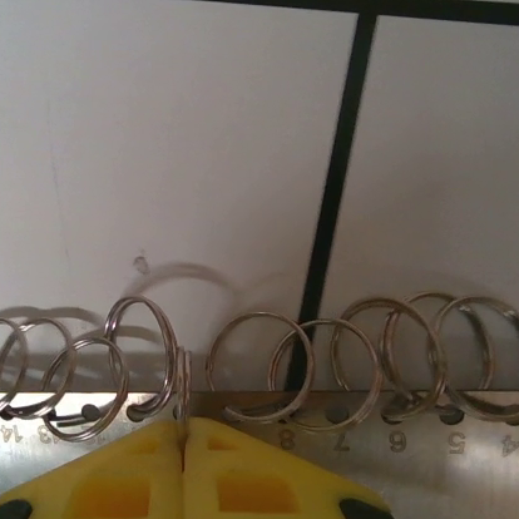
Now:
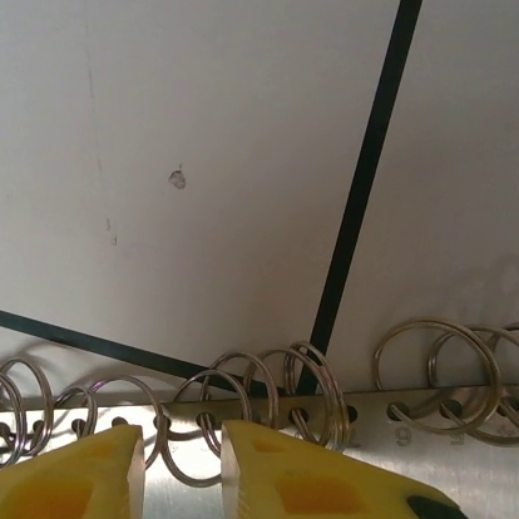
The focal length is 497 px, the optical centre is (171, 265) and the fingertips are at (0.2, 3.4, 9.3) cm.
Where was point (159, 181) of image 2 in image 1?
[123, 266]
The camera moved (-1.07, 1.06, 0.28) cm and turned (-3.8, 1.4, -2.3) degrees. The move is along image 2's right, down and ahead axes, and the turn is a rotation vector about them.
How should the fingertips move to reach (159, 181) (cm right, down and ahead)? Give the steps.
In image 1: (123, 266)
Lens distortion: small
Without the rotation = (123, 266) rotated by (3.8, -1.4, 2.3) degrees = (111, 231)
Parallax in y = 231 - 181 = 50 px
Pixels from centre = 231 - 265 = -34 px
Depth = (focal length * move down - pixels from centre * move ahead) / parallax = (497 * 1.06 - (-34) * 0.28) / 50 = (526.82 - (-9.52)) / 50 = 536.34 / 50 = 10.7 cm
Right of the camera = (x - centre x) * depth / focal length = (159 - 171) * 10.7 / 497 = -0.3 cm
Down from the camera = (y - centre y) * depth / focal length = (181 - 265) * 10.7 / 497 = -1.8 cm
Offset = (right, down, depth) - fingertips = (-0.3, -1.8, 10.7) - (0.2, 3.4, 9.3) = (-0.5, -5.2, 1.4) cm
If I closed now, would that point be between the fingertips? no
